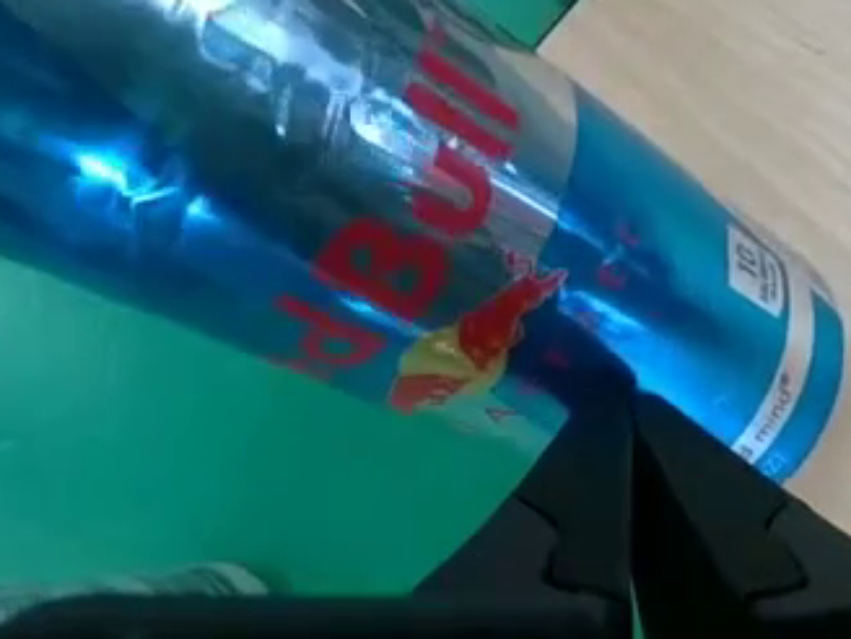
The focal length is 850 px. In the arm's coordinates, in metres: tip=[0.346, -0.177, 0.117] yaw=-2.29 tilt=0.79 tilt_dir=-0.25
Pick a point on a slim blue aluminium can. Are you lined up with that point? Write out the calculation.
Slim blue aluminium can: at (73, 42)
Going straight down, the gripper lands at: (742, 479)
Error right in the image ≈ -0.030 m
Error up in the image ≈ 0.028 m
Image right, in the arm's axes = (cos(yaw), sin(yaw)) = (cos(-2.29), sin(-2.29)) = (-0.659, -0.752)
Image up, in the arm's axes = (-sin(yaw), cos(yaw)) = (0.752, -0.659)
Move = error right × image right + error up × image up = -0.030 × (-0.659, -0.752) + 0.028 × (0.752, -0.659) = (0.041, 0.004) m
Goal = tip + move = (0.346, -0.177) + (0.041, 0.004) = (0.387, -0.173) m
Length of the move = √(0.041² + 0.004²) = 0.041 m
Lined up (within 0.02 m)? 0.041 ≥ 0.02, so no
